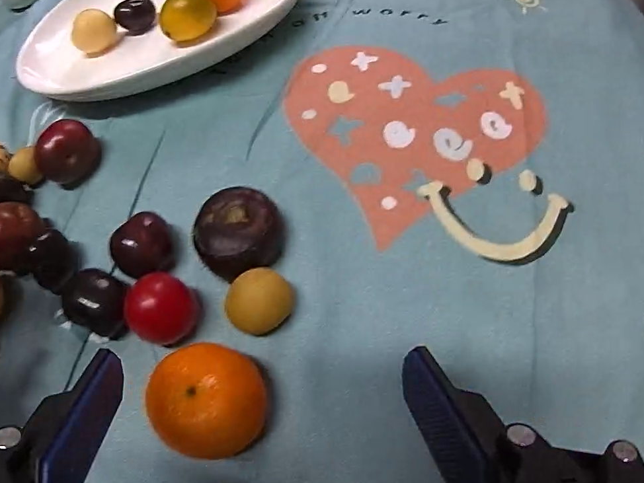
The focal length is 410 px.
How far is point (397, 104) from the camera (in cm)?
20.9
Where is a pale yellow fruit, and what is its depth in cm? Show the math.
Pixel: (261, 298)
Endpoints: (234, 325), (282, 277)
Size in pixels = √((282 − 234)² + (325 − 277)²) = 68 px
Real size ≈ 2.7 cm
Depth = focal length × real size ÷ size in pixels = 410 × 2.7 ÷ 68 = 16.3 cm
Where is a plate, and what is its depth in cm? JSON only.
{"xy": [59, 71], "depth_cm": 28.7}
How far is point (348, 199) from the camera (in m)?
0.19
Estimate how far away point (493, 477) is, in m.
0.06
